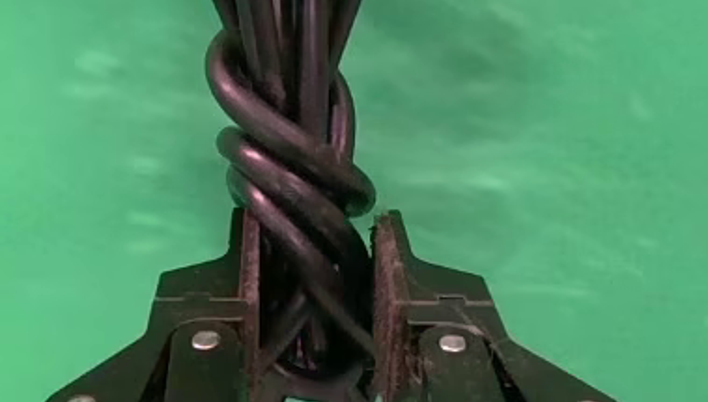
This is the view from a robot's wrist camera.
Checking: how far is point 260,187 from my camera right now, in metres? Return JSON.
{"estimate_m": 0.147}
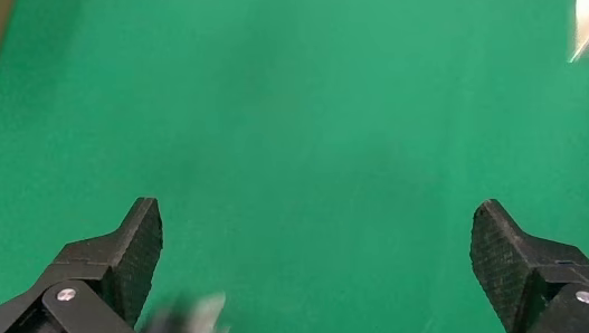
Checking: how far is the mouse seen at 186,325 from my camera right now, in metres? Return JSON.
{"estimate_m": 0.263}
